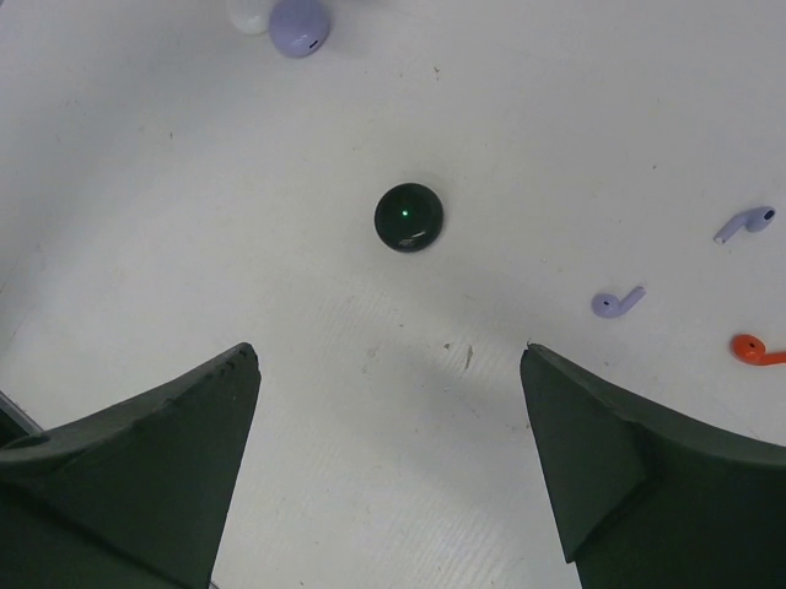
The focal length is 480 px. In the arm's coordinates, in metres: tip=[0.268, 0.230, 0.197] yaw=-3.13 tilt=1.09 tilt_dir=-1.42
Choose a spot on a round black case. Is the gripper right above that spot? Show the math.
Round black case: at (408, 217)
Spot straight below the gripper: (462, 372)
Error right in the picture ≈ -0.031 m
Error up in the picture ≈ 0.104 m
Picture right, in the arm's axes = (cos(yaw), sin(yaw)) = (cos(-3.13), sin(-3.13)) = (-1.000, -0.012)
Picture up, in the arm's axes = (-sin(yaw), cos(yaw)) = (0.012, -1.000)
Move = error right × picture right + error up × picture up = -0.031 × (-1.000, -0.012) + 0.104 × (0.012, -1.000) = (0.032, -0.104) m
New position = tip + move = (0.268, 0.230) + (0.032, -0.104) = (0.300, 0.126) m
Distance to move = √(0.032² + (-0.104)²) = 0.109 m
Lined up (within 0.02 m)? 0.109 ≥ 0.02, so no
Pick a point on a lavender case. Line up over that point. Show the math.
Lavender case: at (299, 25)
Spot straight below the gripper: (462, 372)
Error right in the picture ≈ -0.119 m
Error up in the picture ≈ 0.274 m
Picture right, in the arm's axes = (cos(yaw), sin(yaw)) = (cos(-3.13), sin(-3.13)) = (-1.000, -0.012)
Picture up, in the arm's axes = (-sin(yaw), cos(yaw)) = (0.012, -1.000)
Move = error right × picture right + error up × picture up = -0.119 × (-1.000, -0.012) + 0.274 × (0.012, -1.000) = (0.122, -0.273) m
New position = tip + move = (0.268, 0.230) + (0.122, -0.273) = (0.390, -0.043) m
Distance to move = √(0.122² + (-0.273)²) = 0.299 m
Lined up to begin with (within 0.02 m)? 0.299 ≥ 0.02, so no
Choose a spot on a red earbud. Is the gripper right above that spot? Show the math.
Red earbud: at (757, 351)
Spot straight below the gripper: (462, 372)
Error right in the picture ≈ 0.171 m
Error up in the picture ≈ 0.010 m
Picture right, in the arm's axes = (cos(yaw), sin(yaw)) = (cos(-3.13), sin(-3.13)) = (-1.000, -0.012)
Picture up, in the arm's axes = (-sin(yaw), cos(yaw)) = (0.012, -1.000)
Move = error right × picture right + error up × picture up = 0.171 × (-1.000, -0.012) + 0.010 × (0.012, -1.000) = (-0.171, -0.012) m
New position = tip + move = (0.268, 0.230) + (-0.171, -0.012) = (0.097, 0.218) m
Distance to move = √((-0.171)² + (-0.012)²) = 0.171 m
Lined up (within 0.02 m)? 0.171 ≥ 0.02, so no
